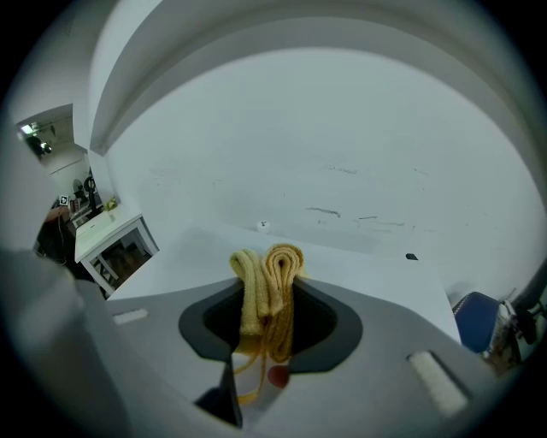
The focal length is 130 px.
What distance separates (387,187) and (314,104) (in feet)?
0.728

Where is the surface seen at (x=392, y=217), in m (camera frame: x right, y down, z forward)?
(0.276, 0.004, 0.235)

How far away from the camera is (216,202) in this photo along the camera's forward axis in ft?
1.264

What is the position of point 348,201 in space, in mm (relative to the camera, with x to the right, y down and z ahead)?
(164, -32, 259)

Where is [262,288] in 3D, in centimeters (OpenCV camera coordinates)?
(-0.8, 5.2, 8.5)

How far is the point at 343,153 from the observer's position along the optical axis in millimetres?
220

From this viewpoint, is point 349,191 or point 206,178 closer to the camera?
point 349,191

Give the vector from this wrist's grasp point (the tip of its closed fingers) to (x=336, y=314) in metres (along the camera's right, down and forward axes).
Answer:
(0.038, -0.004, -0.055)

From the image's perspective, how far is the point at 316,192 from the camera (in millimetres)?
275

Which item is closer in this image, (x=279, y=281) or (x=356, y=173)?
(x=279, y=281)

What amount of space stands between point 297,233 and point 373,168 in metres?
0.235

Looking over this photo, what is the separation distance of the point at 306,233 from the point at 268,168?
0.614 feet

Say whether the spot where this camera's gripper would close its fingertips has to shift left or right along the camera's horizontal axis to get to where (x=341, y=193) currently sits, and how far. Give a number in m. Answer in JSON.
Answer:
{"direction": "right", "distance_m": 0.154}

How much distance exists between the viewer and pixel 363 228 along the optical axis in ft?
0.894

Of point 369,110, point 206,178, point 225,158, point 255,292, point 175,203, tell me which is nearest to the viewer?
point 255,292

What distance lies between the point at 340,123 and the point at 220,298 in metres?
0.302

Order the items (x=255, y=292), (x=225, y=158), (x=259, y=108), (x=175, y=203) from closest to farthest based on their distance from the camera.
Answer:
(x=255, y=292) < (x=259, y=108) < (x=225, y=158) < (x=175, y=203)

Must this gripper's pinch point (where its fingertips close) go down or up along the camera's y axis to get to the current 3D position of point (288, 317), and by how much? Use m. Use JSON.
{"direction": "down", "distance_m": 0.022}

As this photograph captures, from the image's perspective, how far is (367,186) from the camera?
0.757 ft

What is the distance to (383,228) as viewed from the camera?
0.834 feet

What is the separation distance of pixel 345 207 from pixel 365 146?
133 millimetres

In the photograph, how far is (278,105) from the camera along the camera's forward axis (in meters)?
0.215

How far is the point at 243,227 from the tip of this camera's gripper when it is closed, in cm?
30.2

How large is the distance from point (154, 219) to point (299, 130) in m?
0.945

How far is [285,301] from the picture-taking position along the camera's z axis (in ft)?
0.280

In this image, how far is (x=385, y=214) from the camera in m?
0.238
